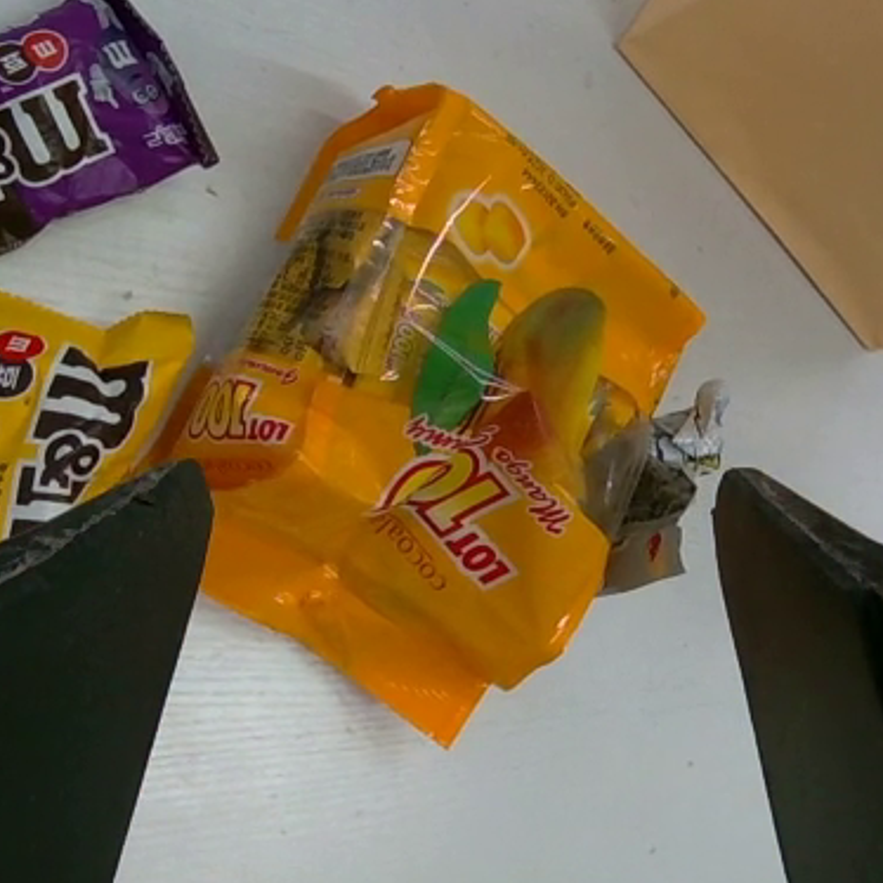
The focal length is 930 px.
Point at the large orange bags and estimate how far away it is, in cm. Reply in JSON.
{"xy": [381, 589], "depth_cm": 28.7}
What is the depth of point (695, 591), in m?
0.40
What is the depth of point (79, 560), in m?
0.11
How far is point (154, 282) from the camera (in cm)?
28.3
